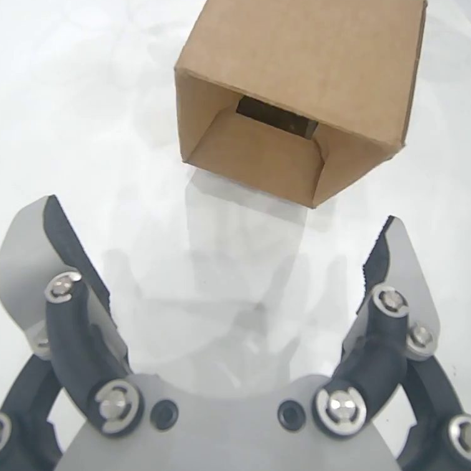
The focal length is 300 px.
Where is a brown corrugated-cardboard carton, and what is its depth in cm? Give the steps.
Pixel: (296, 68)
Endpoints: (186, 42), (411, 99)
Apparent size = sqrt((411 - 186)^2 + (99 - 42)^2) = 232 px
Physical size: about 8.1 cm
Distance from the camera = focal length * physical size / apparent size = 300 * 8.1 / 232 = 10.5 cm
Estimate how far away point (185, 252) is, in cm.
16.3
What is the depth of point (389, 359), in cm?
6.7
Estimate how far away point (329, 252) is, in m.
0.170
